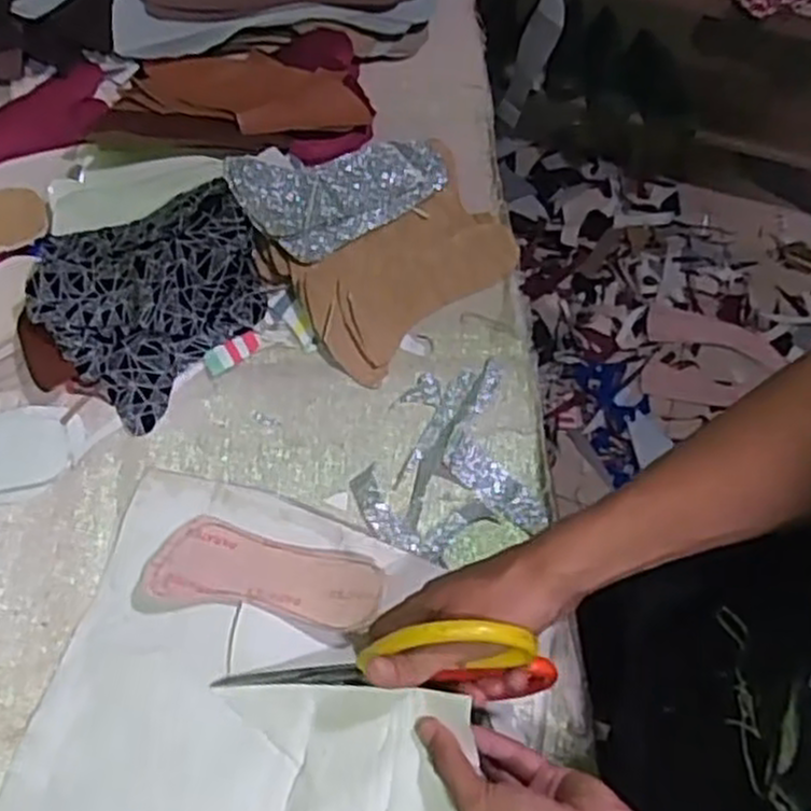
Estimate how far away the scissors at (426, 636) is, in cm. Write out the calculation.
Opposite edges: (218, 679), (554, 684)
True span across the line of sight ≈ 20.8 cm
Span in pixels = sqrt((554 - 218)^2 + (684 - 679)^2) = 336 px
Focal length ≈ 840 px
Depth = focal length * true span / span in pixels = 840 * 20.8 / 336 = 52.0 cm
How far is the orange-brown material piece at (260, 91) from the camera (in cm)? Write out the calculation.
Opposite edges: (133, 81), (373, 121)
True span across the line of sight ≈ 22.1 cm
Span in pixels = sqrt((373 - 133)^2 + (121 - 81)^2) = 243 px
Depth = focal length * true span / span in pixels = 840 * 22.1 / 243 = 76.4 cm
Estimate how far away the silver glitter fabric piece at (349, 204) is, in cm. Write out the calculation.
Opposite edges: (231, 193), (448, 170)
True span across the line of sight ≈ 18.2 cm
Span in pixels = sqrt((448 - 231)^2 + (193 - 170)^2) = 218 px
Depth = focal length * true span / span in pixels = 840 * 18.2 / 218 = 70.1 cm
